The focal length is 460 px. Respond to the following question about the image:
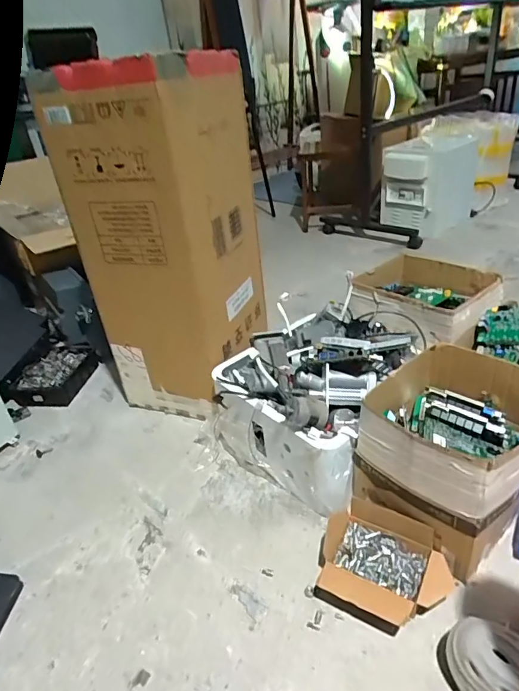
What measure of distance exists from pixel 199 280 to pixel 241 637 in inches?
28.12

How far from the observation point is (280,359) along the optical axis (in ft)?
3.324

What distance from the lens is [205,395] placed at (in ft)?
3.980

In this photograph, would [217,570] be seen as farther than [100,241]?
No

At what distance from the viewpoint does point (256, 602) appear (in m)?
0.825

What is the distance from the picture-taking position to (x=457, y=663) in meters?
0.667

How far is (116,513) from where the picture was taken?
1.031 m

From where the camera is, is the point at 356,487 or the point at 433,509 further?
the point at 356,487

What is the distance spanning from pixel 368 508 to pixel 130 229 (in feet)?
2.461

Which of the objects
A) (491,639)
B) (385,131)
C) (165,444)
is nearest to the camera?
(491,639)

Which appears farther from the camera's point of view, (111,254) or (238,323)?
(238,323)

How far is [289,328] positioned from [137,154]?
568 millimetres

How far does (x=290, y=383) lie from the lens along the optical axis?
0.983 meters

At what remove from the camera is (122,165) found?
0.908 m

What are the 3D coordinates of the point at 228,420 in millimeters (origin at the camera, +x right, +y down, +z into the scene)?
(-75, 183, 1115)

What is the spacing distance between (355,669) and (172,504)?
49.4 cm

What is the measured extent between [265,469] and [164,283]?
1.607 feet

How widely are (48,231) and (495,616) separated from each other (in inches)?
62.10

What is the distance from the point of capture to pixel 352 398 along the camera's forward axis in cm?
92.4

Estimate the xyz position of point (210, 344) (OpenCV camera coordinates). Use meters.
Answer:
(-0.121, -0.003, 1.124)

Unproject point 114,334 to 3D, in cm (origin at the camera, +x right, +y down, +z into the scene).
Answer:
(-37.2, -2.7, 117.2)

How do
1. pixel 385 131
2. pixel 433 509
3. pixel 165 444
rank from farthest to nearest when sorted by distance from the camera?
pixel 385 131 → pixel 165 444 → pixel 433 509

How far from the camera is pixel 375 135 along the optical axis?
201.9 centimetres
